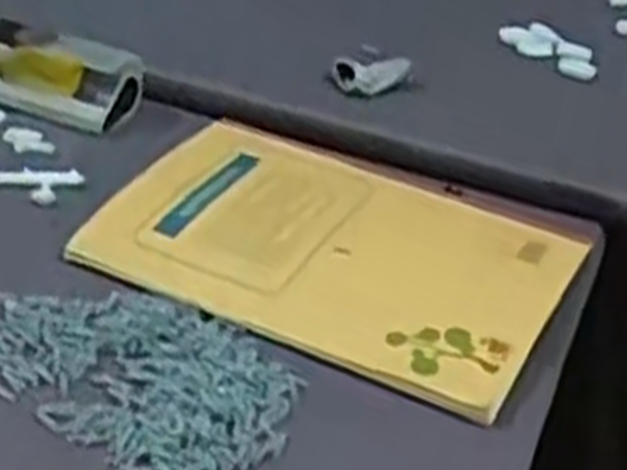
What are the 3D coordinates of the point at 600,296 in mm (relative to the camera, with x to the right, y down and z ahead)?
(155, 33, 659)

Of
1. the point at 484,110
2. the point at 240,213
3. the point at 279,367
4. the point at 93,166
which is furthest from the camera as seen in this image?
the point at 484,110

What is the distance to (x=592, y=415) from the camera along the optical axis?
2.349ft

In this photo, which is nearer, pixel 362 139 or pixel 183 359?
pixel 183 359

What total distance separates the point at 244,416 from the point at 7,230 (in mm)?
169

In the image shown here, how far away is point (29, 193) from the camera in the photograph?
60.9 cm

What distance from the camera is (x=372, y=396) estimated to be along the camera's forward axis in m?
0.502

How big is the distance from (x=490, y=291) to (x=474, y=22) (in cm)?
50.4

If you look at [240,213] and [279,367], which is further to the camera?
[240,213]

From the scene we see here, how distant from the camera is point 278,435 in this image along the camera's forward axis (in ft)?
1.543

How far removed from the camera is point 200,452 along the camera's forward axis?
0.458m

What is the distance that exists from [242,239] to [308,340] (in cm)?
6.3

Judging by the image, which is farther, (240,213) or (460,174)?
(460,174)

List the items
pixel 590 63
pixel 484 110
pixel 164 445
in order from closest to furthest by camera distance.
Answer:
pixel 164 445 < pixel 590 63 < pixel 484 110

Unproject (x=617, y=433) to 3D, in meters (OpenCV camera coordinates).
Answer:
(0.178, 0.116, 0.717)

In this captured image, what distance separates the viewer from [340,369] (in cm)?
51.3

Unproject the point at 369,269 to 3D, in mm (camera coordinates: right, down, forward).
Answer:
(25, 16, 556)

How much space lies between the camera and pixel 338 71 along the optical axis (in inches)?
28.46

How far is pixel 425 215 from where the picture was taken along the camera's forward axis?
60.5cm

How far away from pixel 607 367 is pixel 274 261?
243 millimetres

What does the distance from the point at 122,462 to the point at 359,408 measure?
3.91 inches

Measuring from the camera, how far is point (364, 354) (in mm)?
515

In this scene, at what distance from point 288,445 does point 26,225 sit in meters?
0.187
